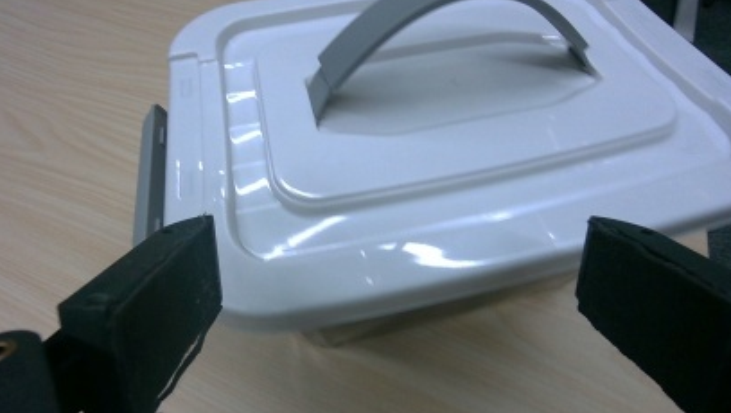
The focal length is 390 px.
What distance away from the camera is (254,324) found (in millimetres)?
136

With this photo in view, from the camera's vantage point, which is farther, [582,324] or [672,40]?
[582,324]

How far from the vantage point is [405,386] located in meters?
0.22

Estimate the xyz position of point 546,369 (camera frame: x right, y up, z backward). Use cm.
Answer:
(10.5, -9.4, -22.7)

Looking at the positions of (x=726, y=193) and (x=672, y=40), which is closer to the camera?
(x=726, y=193)

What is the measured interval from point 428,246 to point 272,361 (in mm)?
138

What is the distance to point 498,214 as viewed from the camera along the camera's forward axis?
0.15 metres

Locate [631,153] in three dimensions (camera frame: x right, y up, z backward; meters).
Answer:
(0.115, 0.023, -0.169)

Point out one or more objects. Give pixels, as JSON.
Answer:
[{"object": "grey latch", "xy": [149, 171]}]

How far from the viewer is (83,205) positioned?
288 mm

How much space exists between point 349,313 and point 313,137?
0.08 m

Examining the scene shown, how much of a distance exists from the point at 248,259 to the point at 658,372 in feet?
0.40

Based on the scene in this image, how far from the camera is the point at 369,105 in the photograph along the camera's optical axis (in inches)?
7.20

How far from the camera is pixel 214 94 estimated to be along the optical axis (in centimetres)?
19.0

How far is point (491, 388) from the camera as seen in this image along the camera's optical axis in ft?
0.72

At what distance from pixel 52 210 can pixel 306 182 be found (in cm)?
24.3

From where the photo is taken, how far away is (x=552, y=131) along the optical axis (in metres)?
0.17
